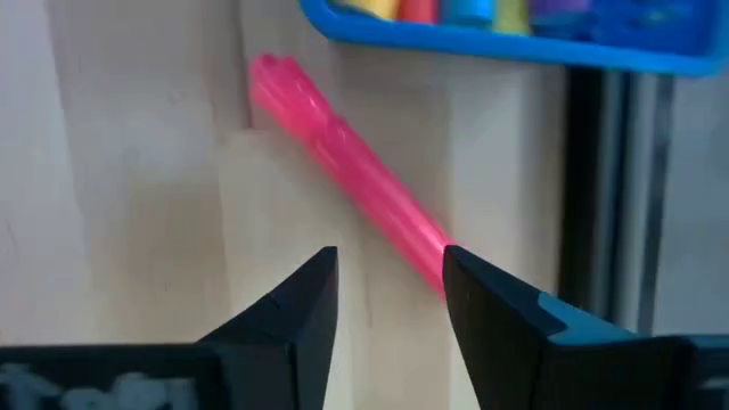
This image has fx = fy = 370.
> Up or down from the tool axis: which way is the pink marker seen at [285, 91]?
Up
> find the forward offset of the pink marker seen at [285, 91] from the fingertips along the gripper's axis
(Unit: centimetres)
4.5 centimetres
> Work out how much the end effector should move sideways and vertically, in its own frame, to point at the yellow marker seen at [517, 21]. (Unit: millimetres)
Right: 46 millimetres, up: 70 millimetres
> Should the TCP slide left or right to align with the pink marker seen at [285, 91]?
Left
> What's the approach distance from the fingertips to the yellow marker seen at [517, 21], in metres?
0.054 metres
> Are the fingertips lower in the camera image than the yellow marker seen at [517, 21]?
Yes
